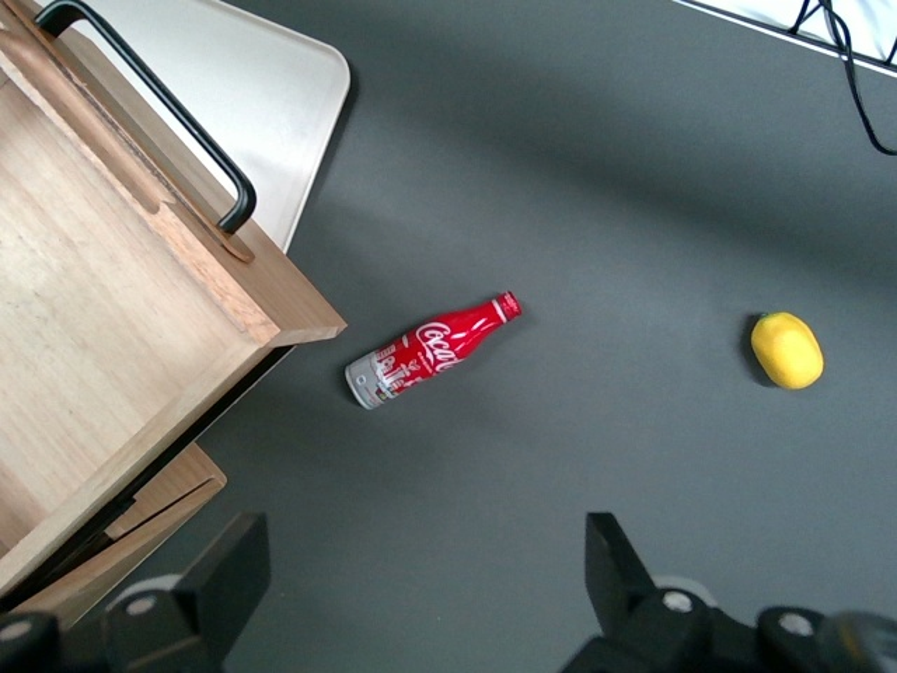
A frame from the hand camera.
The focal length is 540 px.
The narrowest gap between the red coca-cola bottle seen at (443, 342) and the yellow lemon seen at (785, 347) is 238 millimeters.
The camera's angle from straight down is 6°.
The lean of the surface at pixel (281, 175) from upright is 89°.
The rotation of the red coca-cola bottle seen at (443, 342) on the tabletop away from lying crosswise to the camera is 29°.
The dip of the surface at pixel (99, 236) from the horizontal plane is 6°.
